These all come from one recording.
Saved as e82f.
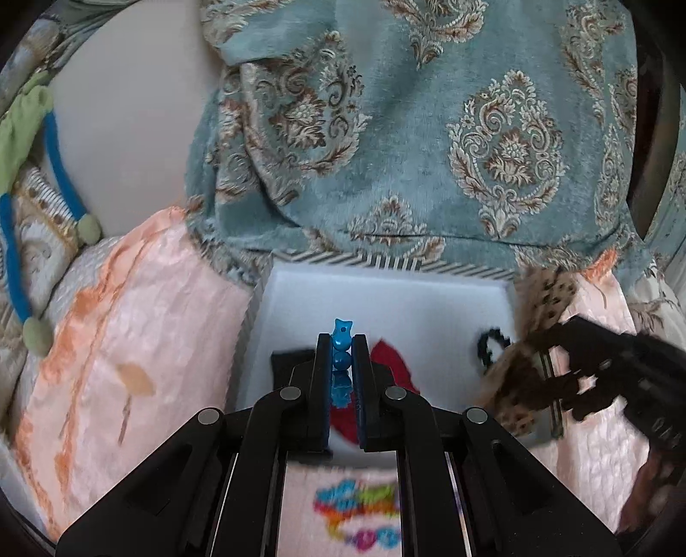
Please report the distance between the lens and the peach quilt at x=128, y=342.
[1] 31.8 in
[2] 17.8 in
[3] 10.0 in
[3]
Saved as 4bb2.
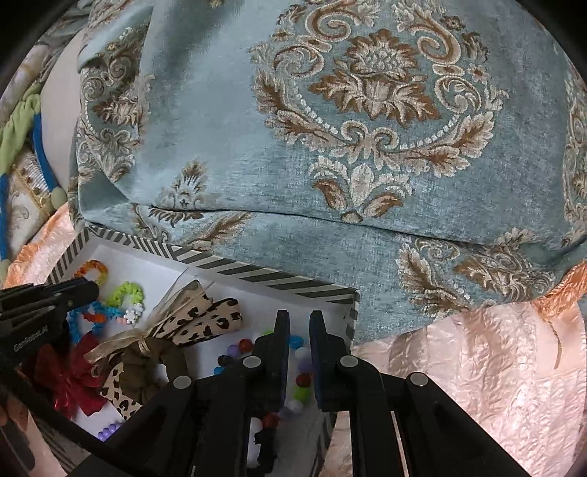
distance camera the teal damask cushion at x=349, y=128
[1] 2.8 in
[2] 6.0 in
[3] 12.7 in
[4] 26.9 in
[2]
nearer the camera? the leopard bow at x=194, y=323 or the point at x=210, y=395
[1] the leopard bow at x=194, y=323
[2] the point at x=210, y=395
[2]
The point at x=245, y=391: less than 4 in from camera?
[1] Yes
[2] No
[1]
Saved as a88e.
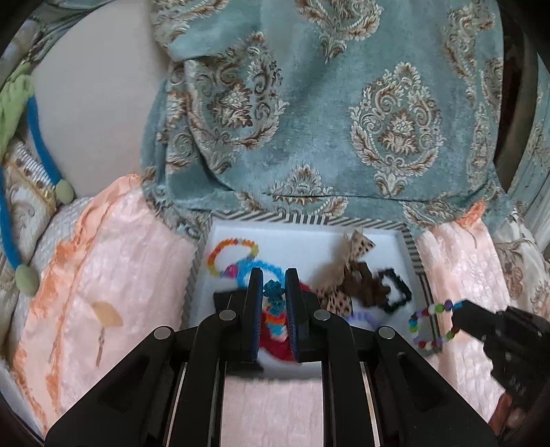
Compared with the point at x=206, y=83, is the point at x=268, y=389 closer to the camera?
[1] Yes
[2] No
[1]
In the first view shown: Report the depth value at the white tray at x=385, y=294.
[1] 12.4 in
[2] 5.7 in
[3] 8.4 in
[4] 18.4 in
[1]
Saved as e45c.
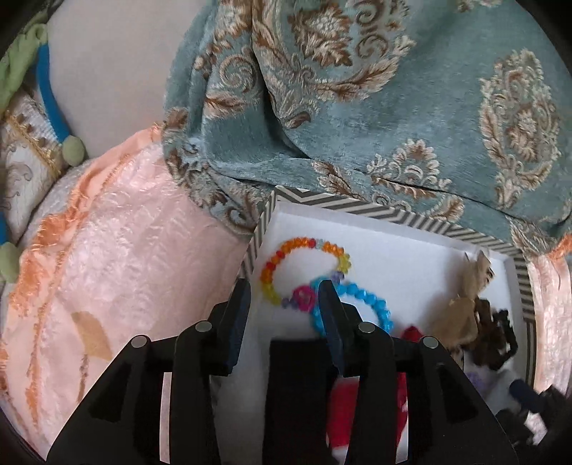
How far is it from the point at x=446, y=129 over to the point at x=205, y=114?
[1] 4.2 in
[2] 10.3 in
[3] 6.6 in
[2]
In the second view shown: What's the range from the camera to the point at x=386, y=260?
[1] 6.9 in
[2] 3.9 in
[1]
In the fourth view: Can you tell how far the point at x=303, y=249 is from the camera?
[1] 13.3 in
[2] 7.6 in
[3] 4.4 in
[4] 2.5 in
[2]
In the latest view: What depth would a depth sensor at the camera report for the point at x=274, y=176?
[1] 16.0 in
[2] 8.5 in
[2]
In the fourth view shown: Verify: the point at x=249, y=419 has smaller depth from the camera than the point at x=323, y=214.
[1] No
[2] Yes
[2]
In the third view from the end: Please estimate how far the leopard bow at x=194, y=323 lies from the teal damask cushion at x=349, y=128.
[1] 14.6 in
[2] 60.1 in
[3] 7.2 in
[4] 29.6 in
[3]
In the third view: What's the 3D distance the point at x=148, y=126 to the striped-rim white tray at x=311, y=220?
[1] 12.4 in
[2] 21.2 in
[1]
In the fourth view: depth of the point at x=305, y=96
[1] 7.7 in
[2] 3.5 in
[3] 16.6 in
[1]
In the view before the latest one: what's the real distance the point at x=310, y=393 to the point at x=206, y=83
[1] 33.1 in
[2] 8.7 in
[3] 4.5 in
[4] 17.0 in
[4]
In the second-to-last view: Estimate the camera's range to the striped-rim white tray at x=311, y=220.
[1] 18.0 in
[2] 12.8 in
[2]
